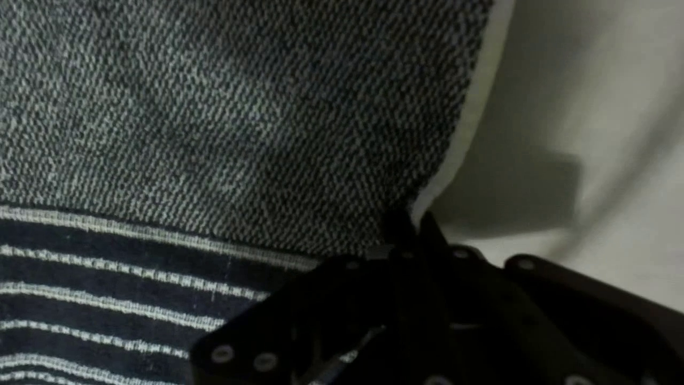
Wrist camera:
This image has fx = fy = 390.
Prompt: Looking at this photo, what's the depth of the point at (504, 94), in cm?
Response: Around 15.4 cm.

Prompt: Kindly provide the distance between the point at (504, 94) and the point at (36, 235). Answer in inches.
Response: Around 9.1 in.

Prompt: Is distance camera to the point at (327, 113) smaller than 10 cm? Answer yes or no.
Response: No.

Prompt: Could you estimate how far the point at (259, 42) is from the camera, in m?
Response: Around 0.157 m.

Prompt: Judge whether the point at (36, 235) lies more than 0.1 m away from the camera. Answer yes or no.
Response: Yes.

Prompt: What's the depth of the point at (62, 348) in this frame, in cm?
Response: Around 20.9 cm.

